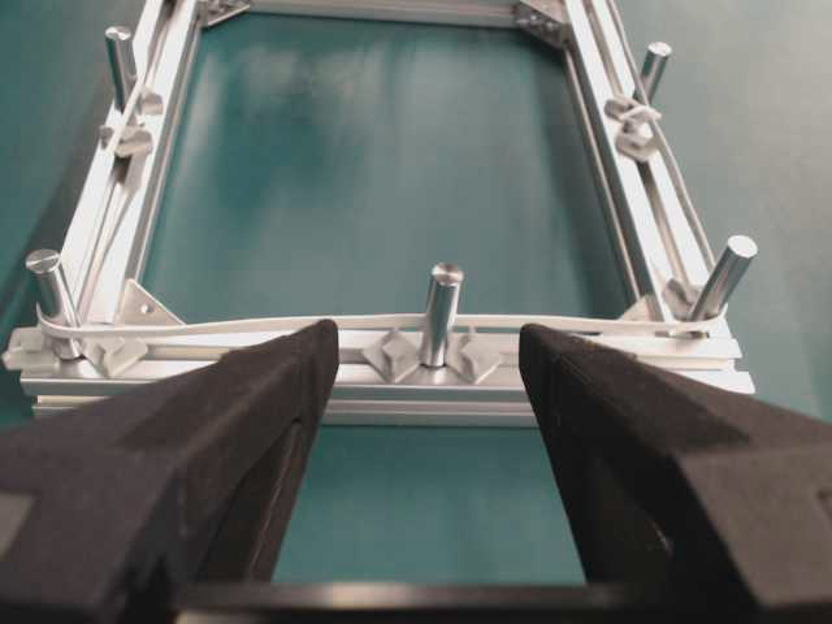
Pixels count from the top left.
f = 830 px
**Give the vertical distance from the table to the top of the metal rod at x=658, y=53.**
8.2 cm.

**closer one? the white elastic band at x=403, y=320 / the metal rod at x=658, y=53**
The white elastic band.

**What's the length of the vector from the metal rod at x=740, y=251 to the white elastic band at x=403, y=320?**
14.0 cm.

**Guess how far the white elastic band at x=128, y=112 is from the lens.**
42.4 cm.

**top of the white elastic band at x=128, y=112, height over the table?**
4.9 cm.

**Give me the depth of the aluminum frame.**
40.9 cm.

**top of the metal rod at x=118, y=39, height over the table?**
8.2 cm.

